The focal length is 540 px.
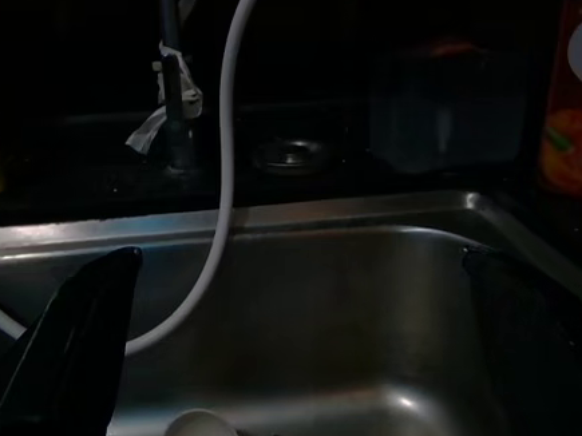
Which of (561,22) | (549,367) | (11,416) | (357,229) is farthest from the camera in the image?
(357,229)

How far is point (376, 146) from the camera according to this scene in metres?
0.520

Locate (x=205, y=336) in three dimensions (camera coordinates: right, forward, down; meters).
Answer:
(-0.076, 0.486, 0.104)

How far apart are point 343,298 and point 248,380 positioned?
0.117 m

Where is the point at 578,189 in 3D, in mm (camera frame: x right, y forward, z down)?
(220, 430, -23)

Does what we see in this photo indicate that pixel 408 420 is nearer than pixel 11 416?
No

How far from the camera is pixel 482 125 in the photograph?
492 millimetres

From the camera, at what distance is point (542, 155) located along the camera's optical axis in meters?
0.438

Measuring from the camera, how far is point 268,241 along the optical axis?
0.464 m

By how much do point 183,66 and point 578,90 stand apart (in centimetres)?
30.2

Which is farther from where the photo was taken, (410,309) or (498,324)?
(410,309)

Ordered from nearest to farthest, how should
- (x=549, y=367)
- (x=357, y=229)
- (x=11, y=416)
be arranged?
(x=11, y=416) → (x=549, y=367) → (x=357, y=229)

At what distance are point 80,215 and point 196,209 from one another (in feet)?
0.319

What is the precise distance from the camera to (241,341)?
0.494 meters

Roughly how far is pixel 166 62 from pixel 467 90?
0.838ft

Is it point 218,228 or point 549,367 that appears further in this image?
point 218,228

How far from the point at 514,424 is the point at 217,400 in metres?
0.452

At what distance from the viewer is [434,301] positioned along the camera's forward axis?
479 mm

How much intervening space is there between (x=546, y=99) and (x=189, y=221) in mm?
330

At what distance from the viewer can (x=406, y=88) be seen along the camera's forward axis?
1.537ft

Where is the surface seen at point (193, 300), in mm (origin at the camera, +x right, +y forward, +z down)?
(-81, 452, 67)

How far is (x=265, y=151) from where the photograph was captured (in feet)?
1.700

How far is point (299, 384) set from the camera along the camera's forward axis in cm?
52.2
